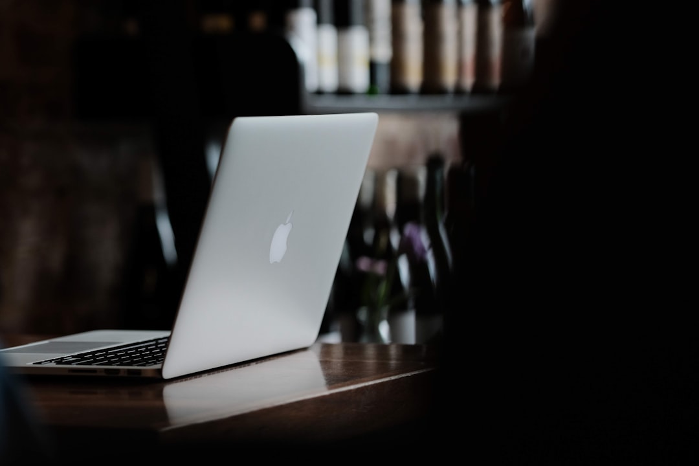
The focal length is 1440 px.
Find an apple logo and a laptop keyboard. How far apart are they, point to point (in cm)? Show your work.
Apple logo: at (280, 240), depth ≈ 119.0 cm
Laptop keyboard: at (116, 355), depth ≈ 120.2 cm
Offset across the image ≈ 16.7 cm
Depth offset = 120.2 − 119.0 = 1.2 cm
Straight-line distance = √(offset across the image² + depth offset²) = √(16.7² + 1.2²) = 16.7 cm
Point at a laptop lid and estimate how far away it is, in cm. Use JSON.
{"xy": [269, 239], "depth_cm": 117.3}
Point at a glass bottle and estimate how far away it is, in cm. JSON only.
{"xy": [435, 252], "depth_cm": 203.7}
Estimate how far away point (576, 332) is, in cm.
79.6
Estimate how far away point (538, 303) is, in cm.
79.0
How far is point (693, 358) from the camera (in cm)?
80.2
